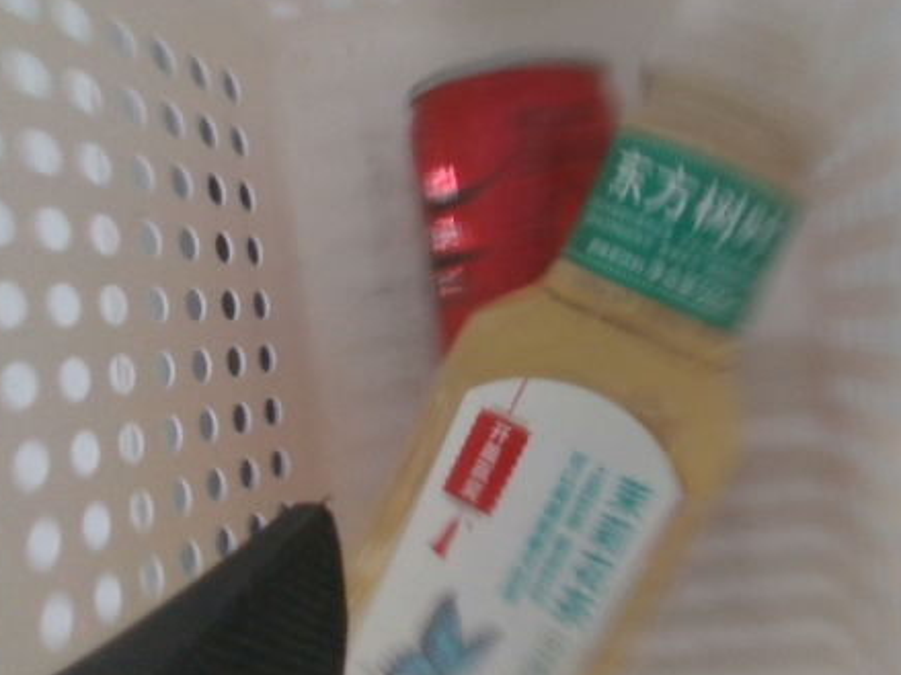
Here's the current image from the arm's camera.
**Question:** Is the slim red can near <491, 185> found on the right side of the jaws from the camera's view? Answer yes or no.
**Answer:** no

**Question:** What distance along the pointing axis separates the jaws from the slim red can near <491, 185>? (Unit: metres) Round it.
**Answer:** The slim red can near <491, 185> is 0.13 m ahead.

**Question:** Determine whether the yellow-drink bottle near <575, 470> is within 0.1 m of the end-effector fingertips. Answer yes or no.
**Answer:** yes

